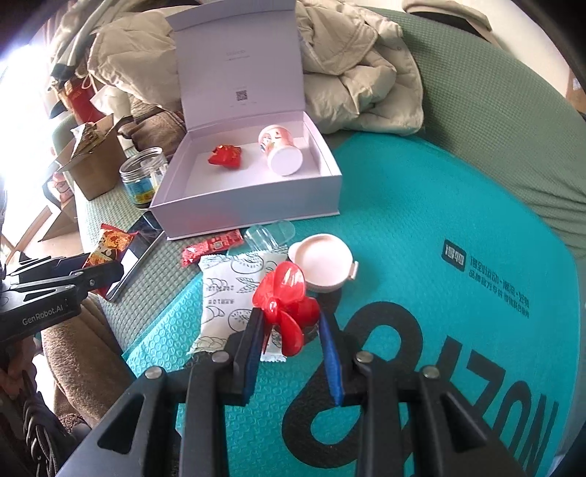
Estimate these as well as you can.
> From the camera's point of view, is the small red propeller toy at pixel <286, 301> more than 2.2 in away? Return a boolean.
true
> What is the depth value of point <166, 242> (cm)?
around 26.6 cm
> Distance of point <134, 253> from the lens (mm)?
around 251 mm
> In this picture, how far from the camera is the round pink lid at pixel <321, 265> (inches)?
around 8.5 in
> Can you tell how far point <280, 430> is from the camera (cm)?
around 14.6 cm
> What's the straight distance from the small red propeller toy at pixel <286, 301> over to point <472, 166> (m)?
around 0.530 m
